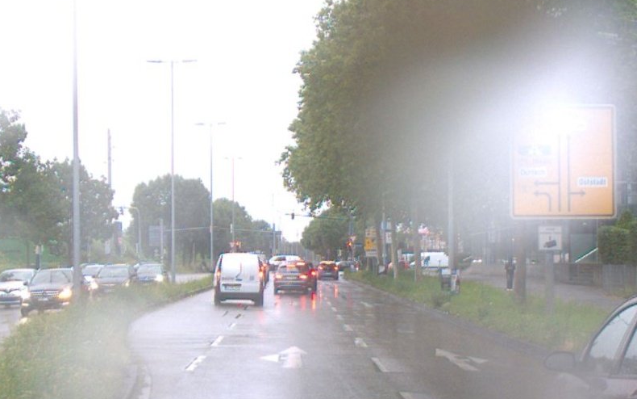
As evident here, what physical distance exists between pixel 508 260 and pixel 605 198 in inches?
109

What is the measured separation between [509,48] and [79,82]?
1063cm

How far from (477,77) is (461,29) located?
1.43 m

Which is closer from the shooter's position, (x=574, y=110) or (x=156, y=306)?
(x=574, y=110)

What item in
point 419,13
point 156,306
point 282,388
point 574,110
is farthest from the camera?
point 156,306

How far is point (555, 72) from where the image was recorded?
1371 inches

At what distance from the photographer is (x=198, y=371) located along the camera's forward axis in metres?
18.7

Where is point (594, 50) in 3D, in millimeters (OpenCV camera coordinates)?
(8267, -4232, 39279)

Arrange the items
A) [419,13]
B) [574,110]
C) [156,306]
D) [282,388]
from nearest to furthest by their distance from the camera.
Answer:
[282,388]
[574,110]
[419,13]
[156,306]

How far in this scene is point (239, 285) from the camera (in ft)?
151

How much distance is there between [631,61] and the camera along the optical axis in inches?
1388

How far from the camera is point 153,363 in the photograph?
20047 millimetres

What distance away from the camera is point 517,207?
3209 centimetres

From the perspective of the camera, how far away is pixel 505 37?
1361 inches

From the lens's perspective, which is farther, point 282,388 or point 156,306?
point 156,306

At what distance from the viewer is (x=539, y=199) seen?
32066 mm

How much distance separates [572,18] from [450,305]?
339 inches

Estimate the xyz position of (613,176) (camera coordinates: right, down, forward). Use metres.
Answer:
(7.26, -0.53, 32.12)

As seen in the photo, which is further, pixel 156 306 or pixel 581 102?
pixel 156 306

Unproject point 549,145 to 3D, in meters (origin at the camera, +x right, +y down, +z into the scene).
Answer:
(5.67, -1.26, 32.13)

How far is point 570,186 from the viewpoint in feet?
105

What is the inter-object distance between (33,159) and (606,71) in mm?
38813

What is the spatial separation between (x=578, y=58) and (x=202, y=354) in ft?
60.4
